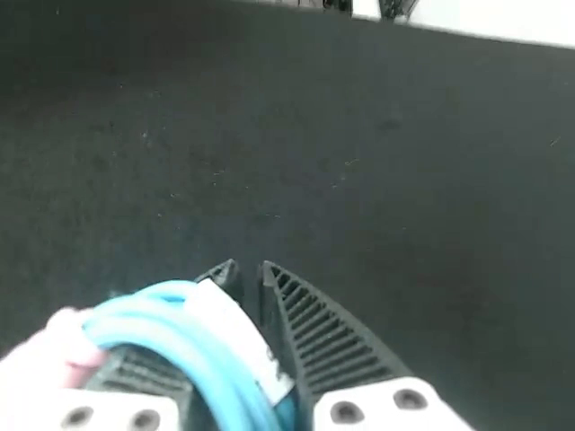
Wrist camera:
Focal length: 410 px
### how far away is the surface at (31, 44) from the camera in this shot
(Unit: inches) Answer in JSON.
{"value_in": 12.7}

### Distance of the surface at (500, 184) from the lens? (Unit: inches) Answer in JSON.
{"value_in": 13.0}

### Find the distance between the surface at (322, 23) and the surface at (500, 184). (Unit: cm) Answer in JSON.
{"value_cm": 20.1}

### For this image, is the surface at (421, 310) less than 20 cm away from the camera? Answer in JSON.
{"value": false}

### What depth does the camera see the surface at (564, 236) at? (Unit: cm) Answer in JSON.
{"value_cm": 32.2}

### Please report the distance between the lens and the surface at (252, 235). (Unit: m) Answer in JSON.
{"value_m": 0.300}

